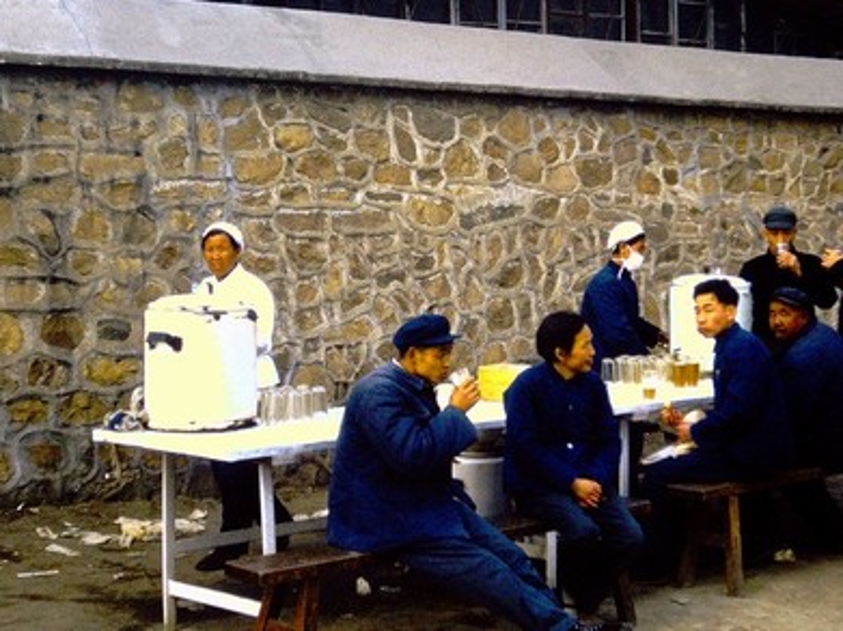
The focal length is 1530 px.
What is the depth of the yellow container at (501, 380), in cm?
748.4
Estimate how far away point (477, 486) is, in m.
7.09
